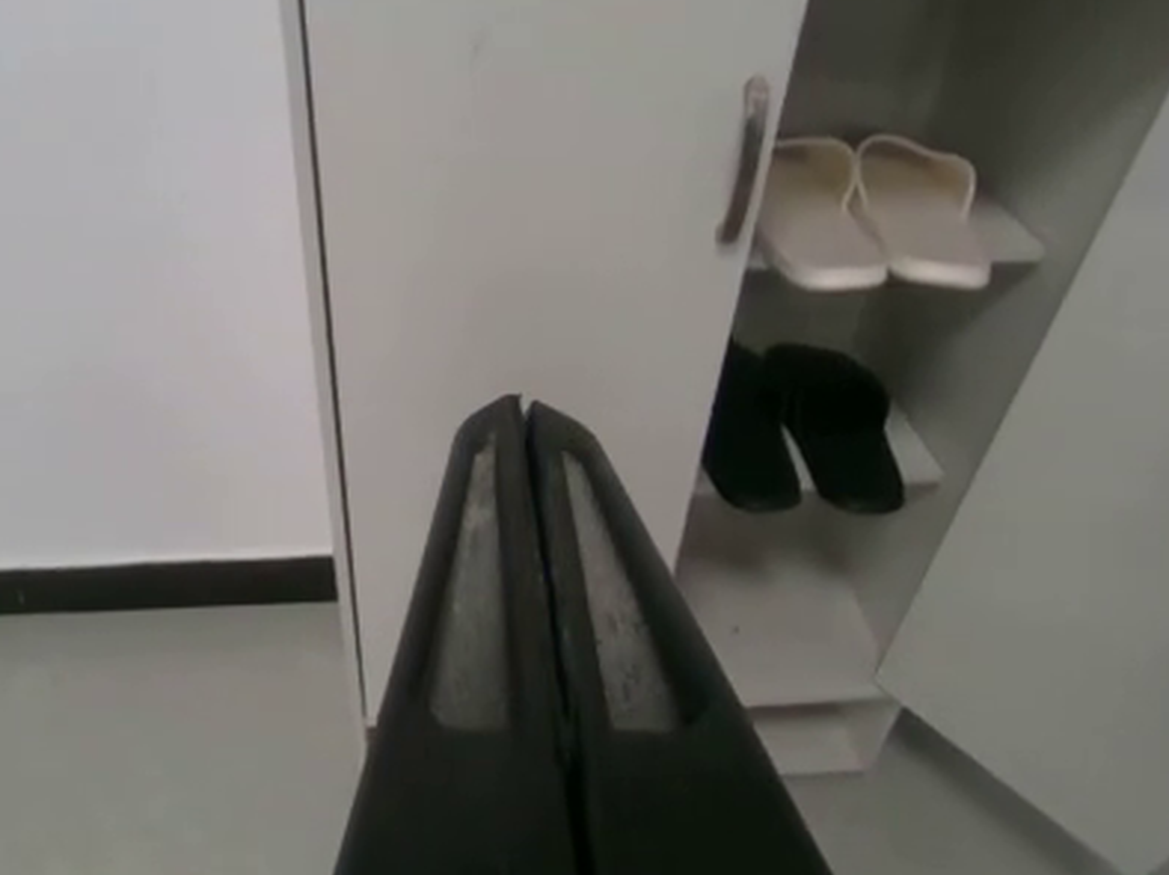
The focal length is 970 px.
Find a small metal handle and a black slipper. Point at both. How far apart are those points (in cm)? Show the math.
Small metal handle: at (755, 87), depth ~ 45.3 cm
Black slipper: at (835, 390), depth ~ 77.1 cm
Difference across the image ~ 20.1 cm
Depth difference = 77.1 - 45.3 = 31.8 cm
Straight-line distance = sqrt(difference across the image**2 + depth difference**2) = sqrt(20.1**2 + 31.8**2) = 37.6 cm
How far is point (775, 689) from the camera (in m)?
0.827
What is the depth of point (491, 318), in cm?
53.0
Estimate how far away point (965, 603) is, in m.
0.715
